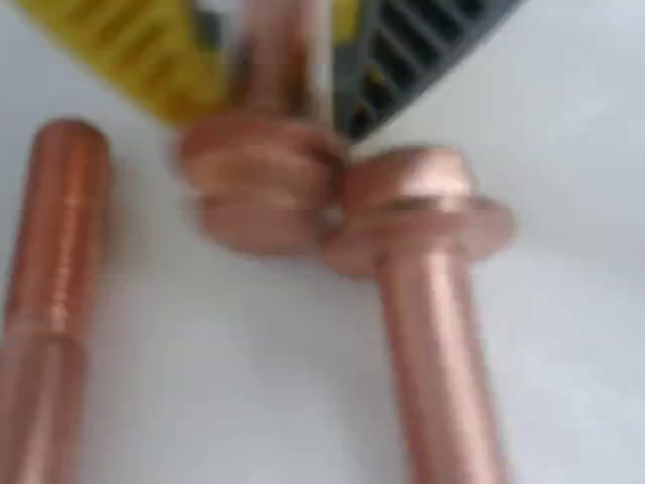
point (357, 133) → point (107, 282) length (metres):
0.073
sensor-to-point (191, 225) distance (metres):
0.115
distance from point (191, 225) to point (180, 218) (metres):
0.003
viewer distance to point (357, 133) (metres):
0.095
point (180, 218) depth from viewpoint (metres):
0.114
